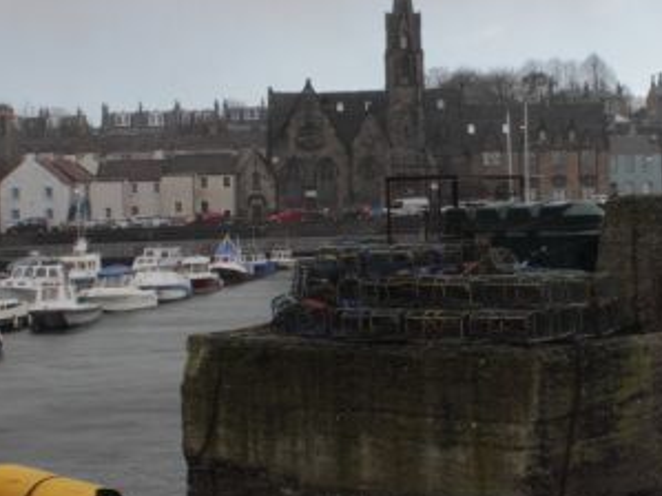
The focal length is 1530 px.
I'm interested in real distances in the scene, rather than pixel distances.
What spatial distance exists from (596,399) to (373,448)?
2.42 m

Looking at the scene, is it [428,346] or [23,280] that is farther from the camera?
[23,280]

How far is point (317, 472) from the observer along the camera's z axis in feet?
53.7

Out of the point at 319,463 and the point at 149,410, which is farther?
the point at 149,410

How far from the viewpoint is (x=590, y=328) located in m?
16.7

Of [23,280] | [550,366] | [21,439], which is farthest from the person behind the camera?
[23,280]

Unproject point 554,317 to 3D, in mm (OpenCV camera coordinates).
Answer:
(2316, 722, 15682)

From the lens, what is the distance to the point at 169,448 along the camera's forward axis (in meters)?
26.0

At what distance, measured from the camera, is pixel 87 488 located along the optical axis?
65.4ft

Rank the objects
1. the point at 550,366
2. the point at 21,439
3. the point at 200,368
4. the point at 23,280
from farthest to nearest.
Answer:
the point at 23,280 > the point at 21,439 > the point at 200,368 > the point at 550,366

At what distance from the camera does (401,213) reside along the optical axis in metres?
79.8

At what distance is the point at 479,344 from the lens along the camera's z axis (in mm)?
15478

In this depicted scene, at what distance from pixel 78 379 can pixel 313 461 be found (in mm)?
22299

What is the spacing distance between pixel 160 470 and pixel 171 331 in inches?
1107

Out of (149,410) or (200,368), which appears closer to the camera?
(200,368)

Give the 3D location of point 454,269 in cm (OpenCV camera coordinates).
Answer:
(163, 28, 1999)

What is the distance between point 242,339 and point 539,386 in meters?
3.93

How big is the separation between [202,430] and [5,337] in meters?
35.8

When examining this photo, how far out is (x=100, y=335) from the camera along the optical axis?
51671mm

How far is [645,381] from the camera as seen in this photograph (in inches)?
616

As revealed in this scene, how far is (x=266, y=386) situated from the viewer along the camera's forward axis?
16.7 metres

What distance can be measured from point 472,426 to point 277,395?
259 centimetres

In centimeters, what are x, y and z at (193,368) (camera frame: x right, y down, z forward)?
(-153, 136, 1741)
